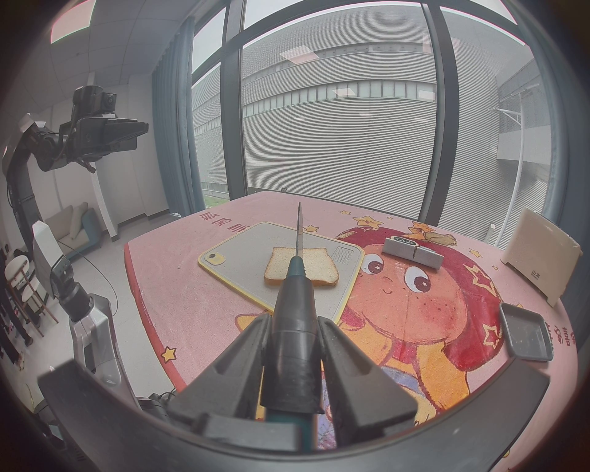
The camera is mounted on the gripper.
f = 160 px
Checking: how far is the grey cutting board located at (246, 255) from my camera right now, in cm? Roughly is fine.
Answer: Roughly 28 centimetres
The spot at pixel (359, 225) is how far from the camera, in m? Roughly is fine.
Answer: Roughly 0.40 metres
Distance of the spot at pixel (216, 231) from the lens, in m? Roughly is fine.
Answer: Roughly 0.37 metres
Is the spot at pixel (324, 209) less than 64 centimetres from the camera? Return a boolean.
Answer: True
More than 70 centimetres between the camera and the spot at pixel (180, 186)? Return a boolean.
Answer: True
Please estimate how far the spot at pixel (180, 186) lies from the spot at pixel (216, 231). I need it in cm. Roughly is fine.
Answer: Roughly 184 centimetres
